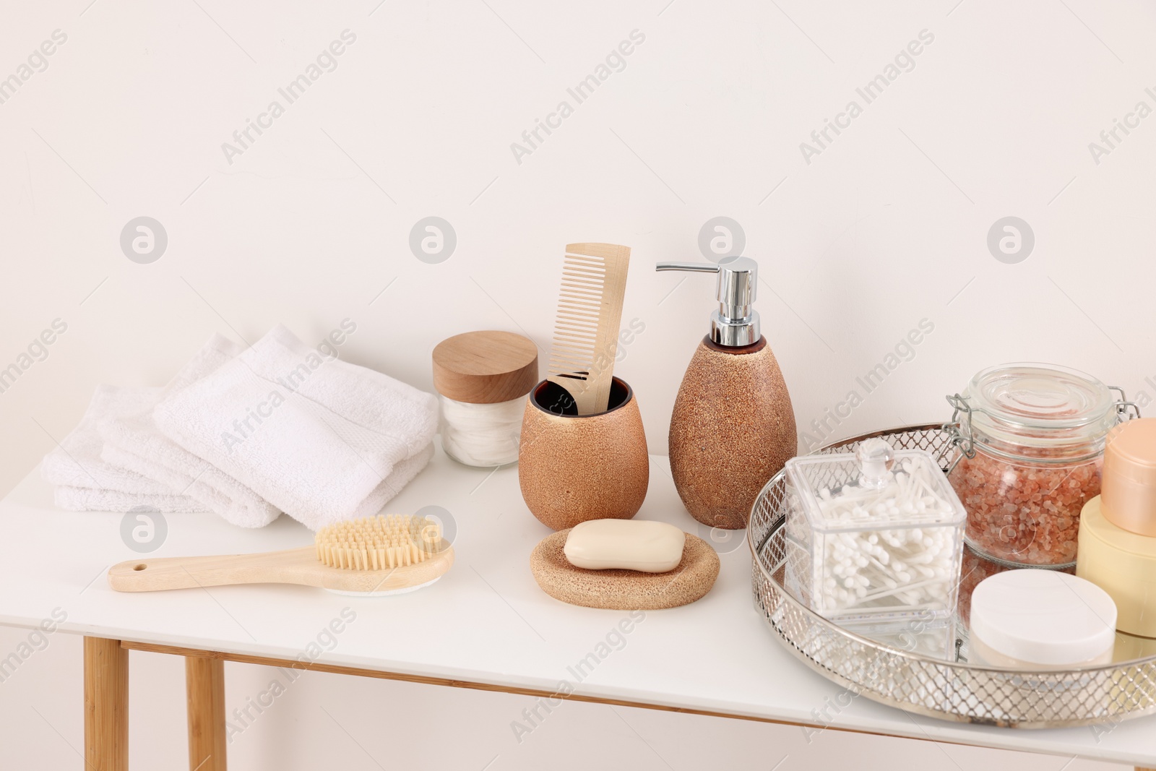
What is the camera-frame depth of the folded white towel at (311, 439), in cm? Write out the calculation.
Edge pixels: (213, 371), (401, 489)
Actual size across the view ≈ 17.9 cm
Apparent size = √((401 − 213)² + (489 − 371)²) = 222 px
Focal length ≈ 940 px
Distance from the camera = focal length × actual size / apparent size = 940 × 17.9 / 222 = 75.8 cm
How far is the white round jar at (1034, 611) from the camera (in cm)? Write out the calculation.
Edge pixels: (970, 617), (1117, 617)
Actual size across the view ≈ 8.5 cm
Apparent size = 1117 − 970 = 147 px
Distance from the camera = focal length × actual size / apparent size = 940 × 8.5 / 147 = 54.4 cm
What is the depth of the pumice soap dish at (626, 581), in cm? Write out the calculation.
Edge pixels: (530, 564), (719, 564)
Actual size across the view ≈ 13.0 cm
Apparent size = 719 − 530 = 189 px
Distance from the camera = focal length × actual size / apparent size = 940 × 13.0 / 189 = 64.7 cm
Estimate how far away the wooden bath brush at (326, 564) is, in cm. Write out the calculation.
Edge pixels: (118, 590), (443, 540)
Actual size across the view ≈ 23.5 cm
Apparent size = √((443 − 118)² + (590 − 540)²) = 329 px
Distance from the camera = focal length × actual size / apparent size = 940 × 23.5 / 329 = 67.1 cm
